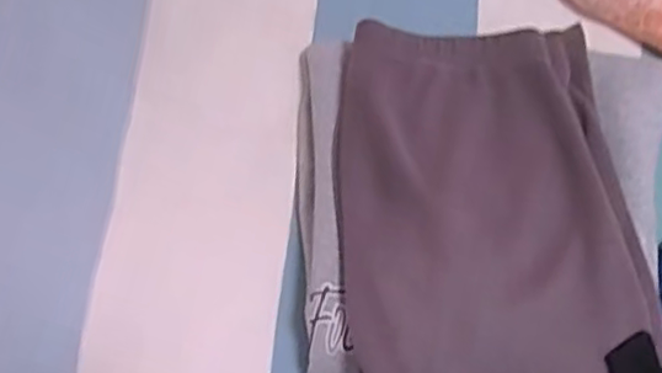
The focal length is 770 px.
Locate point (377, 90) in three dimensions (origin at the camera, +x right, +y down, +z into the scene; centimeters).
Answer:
(3.8, -7.7, 62.3)

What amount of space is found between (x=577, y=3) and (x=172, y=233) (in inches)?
16.44

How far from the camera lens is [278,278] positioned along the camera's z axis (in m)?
0.64

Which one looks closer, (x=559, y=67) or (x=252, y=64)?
(x=559, y=67)

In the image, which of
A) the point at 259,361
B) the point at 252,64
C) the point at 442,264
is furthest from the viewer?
the point at 252,64

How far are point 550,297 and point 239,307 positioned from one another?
0.25 meters

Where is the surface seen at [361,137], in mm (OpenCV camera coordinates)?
(24, -38, 606)

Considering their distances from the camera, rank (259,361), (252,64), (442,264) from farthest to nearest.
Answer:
(252,64), (259,361), (442,264)

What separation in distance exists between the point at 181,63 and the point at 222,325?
0.804 ft

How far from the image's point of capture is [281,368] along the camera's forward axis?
614mm

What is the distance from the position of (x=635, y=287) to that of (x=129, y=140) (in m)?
0.44

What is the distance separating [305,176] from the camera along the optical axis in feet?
2.14

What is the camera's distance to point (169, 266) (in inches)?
25.13

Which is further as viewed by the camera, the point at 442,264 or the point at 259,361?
the point at 259,361

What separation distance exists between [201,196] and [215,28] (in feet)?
0.53

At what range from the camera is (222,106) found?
2.312 feet

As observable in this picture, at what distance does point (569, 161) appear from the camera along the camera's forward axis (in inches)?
22.64

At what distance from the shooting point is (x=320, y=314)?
22.72 inches

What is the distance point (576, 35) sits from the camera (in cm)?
66.2

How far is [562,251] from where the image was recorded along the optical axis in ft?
1.75

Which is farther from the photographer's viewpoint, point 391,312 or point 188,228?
point 188,228

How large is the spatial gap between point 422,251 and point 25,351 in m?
0.33

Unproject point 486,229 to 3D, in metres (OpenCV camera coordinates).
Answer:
(0.111, 0.031, 0.536)
